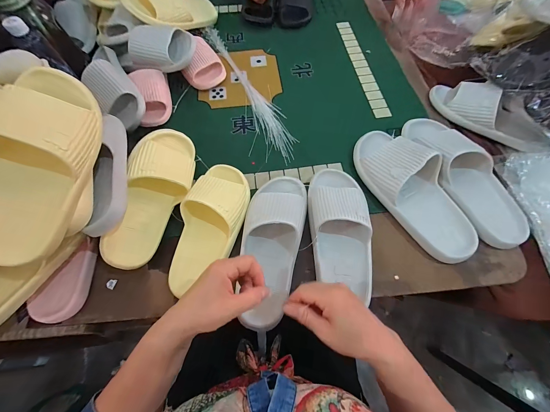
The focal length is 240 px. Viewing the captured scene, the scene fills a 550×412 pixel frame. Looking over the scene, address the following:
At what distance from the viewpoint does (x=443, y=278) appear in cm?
39.0

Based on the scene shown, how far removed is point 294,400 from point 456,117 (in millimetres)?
627

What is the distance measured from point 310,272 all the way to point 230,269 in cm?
18.1

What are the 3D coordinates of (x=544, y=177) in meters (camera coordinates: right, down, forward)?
(0.511, -0.054, 0.451)

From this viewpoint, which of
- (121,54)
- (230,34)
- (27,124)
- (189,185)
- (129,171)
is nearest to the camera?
(27,124)

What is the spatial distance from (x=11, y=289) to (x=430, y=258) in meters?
0.63

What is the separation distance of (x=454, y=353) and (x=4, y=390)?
1544 millimetres

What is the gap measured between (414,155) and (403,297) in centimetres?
61.9

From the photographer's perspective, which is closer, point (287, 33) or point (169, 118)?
point (169, 118)

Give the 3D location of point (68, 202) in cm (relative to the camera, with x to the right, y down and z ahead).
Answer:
(-26.6, -0.4, 30.6)

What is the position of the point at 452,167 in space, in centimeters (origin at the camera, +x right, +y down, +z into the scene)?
(36.9, -7.9, 49.5)

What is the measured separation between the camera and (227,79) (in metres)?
0.64

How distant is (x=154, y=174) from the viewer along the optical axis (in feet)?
1.30

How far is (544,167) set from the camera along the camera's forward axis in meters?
0.45

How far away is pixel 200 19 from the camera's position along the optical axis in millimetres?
704

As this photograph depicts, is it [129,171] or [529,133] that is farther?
[529,133]

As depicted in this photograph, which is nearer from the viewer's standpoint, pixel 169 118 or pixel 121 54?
pixel 169 118

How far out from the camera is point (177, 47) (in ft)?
1.89

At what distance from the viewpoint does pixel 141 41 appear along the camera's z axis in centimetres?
58.4

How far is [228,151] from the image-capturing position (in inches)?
21.08

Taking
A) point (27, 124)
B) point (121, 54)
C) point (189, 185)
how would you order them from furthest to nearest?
point (121, 54) > point (189, 185) > point (27, 124)

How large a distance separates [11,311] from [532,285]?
794 millimetres

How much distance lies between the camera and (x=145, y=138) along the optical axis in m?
0.45
